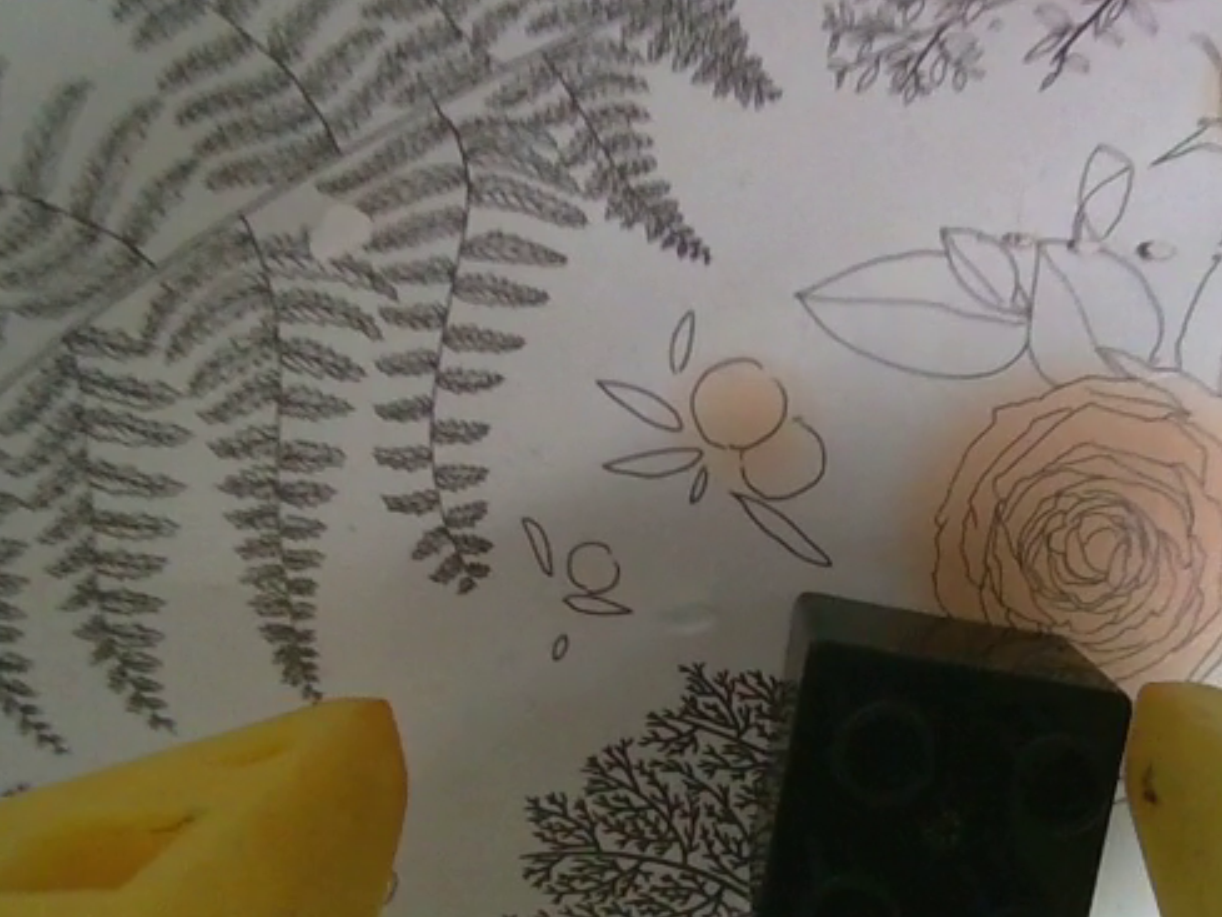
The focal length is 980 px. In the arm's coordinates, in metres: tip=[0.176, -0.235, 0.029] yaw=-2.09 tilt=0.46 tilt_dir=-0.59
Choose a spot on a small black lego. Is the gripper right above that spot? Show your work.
Small black lego: at (945, 768)
Spot straight below the gripper: (764, 740)
Offset right in the picture ~ 0.018 m
Offset up in the picture ~ -0.003 m
Picture right, in the arm's axes = (cos(yaw), sin(yaw)) = (cos(-2.09), sin(-2.09)) = (-0.496, -0.868)
Picture up, in the arm's axes = (-sin(yaw), cos(yaw)) = (0.868, -0.496)
Move = offset right * picture right + offset up * picture up = 0.018 * (-0.496, -0.868) + (-0.003) * (0.868, -0.496) = (-0.012, -0.014) m
Goal = tip + move = (0.176, -0.235) + (-0.012, -0.014) = (0.164, -0.249) m
Length of the move = sqrt((-0.012)**2 + (-0.014)**2) = 0.018 m
Lined up (within 0.02 m)? 0.018 < 0.02, so yes
